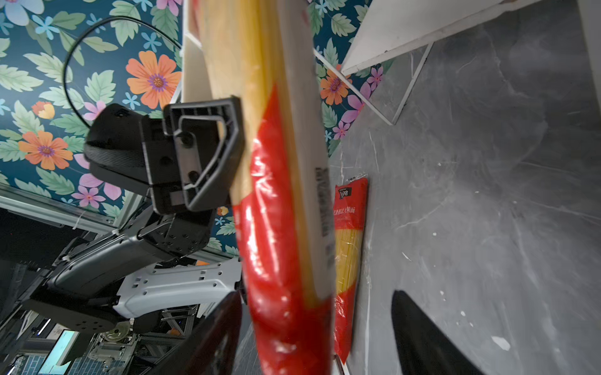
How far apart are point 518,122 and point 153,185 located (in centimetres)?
39.8

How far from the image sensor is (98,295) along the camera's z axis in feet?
1.009

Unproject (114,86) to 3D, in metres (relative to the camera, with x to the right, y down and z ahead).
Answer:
(-0.450, -0.200, 0.470)

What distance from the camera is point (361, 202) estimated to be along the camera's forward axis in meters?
0.410

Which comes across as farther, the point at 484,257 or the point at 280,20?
the point at 484,257

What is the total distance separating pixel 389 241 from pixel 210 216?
27.1 centimetres

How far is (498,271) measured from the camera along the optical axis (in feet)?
0.744

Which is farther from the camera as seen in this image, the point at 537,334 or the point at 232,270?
the point at 232,270

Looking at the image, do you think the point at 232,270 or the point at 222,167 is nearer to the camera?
the point at 222,167

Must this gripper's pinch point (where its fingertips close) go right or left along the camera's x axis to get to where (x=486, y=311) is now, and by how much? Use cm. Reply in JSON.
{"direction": "right", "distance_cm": 18.2}

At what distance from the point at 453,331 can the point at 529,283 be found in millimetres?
91

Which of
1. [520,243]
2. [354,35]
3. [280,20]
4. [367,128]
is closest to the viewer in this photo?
[280,20]

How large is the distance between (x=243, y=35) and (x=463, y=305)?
31.3cm

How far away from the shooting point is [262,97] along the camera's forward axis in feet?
0.271

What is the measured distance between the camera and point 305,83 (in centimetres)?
8.6

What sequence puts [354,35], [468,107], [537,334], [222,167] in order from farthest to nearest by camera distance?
[354,35], [468,107], [537,334], [222,167]

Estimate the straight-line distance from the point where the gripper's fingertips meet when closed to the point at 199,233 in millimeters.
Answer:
194

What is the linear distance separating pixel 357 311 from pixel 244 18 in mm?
379

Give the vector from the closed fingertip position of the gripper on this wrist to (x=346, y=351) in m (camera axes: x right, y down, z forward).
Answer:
(0.050, 0.194, 0.225)

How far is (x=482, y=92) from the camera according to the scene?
0.322m

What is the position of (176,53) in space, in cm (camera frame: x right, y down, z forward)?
(-31.5, -27.3, 47.7)

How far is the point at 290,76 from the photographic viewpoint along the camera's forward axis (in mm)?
83

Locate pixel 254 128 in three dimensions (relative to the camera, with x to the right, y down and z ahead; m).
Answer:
(-0.024, -0.020, 0.086)

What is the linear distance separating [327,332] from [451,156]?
0.321m

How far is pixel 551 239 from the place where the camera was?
0.205 meters

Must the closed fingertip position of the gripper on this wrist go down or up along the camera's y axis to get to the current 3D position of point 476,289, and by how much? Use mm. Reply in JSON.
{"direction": "down", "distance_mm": 63}

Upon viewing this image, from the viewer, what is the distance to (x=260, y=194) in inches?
3.40
